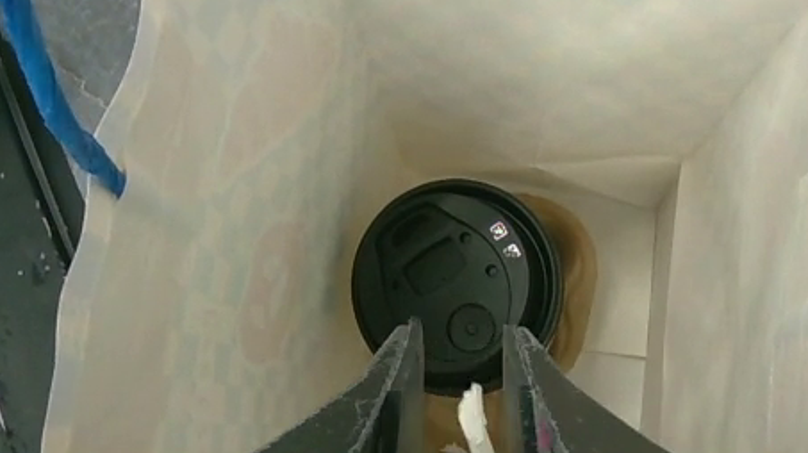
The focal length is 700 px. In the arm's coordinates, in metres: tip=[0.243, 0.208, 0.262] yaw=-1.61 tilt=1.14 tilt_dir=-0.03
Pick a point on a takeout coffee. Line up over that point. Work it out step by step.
Takeout coffee: at (453, 288)
Going straight down, the gripper lands at: (474, 390)
Gap right in the image ≈ -0.008 m
Gap up in the image ≈ 0.039 m
Image right, in the arm's axes = (cos(yaw), sin(yaw)) = (cos(-1.61), sin(-1.61)) = (-0.039, -0.999)
Image up, in the arm's axes = (-sin(yaw), cos(yaw)) = (0.999, -0.039)
Move = gap right × image right + gap up × image up = -0.008 × (-0.039, -0.999) + 0.039 × (0.999, -0.039) = (0.039, 0.006) m
Goal = tip + move = (0.243, 0.208) + (0.039, 0.006) = (0.282, 0.214) m
Distance to move = √(0.039² + 0.006²) = 0.039 m
Lined up to begin with (within 0.02 m)? 0.039 ≥ 0.02, so no
